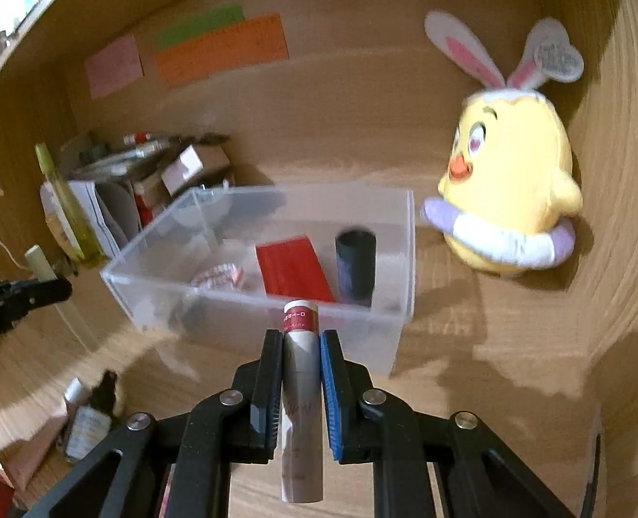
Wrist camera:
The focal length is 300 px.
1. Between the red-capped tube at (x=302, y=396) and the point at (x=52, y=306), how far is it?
447mm
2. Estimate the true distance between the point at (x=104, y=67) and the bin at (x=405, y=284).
571mm
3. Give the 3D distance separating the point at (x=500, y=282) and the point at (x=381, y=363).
165mm
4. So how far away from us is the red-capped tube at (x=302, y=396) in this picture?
104mm
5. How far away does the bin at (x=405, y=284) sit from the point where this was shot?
182mm
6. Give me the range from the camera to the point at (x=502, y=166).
199mm
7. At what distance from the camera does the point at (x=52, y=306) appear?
314mm
